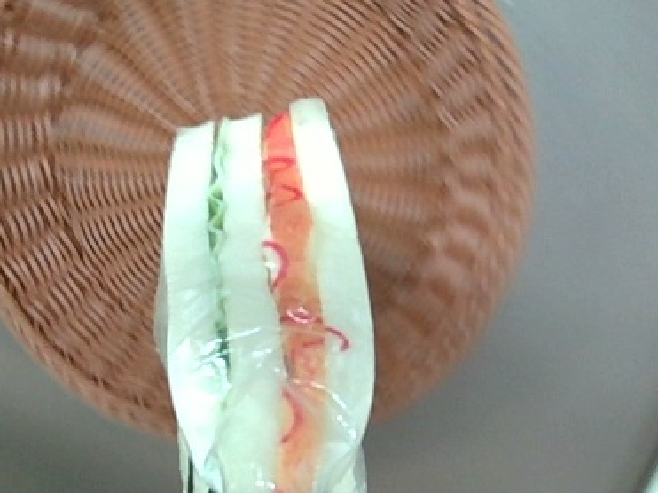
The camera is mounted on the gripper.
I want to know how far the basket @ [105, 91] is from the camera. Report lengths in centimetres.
38.0

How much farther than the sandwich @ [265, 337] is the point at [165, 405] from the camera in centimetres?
21.4

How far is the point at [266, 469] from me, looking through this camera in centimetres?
14.0

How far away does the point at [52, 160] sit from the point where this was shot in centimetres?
38.7

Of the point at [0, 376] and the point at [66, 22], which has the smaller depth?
point at [66, 22]

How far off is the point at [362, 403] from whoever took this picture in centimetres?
15.3

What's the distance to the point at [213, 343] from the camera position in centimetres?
15.9

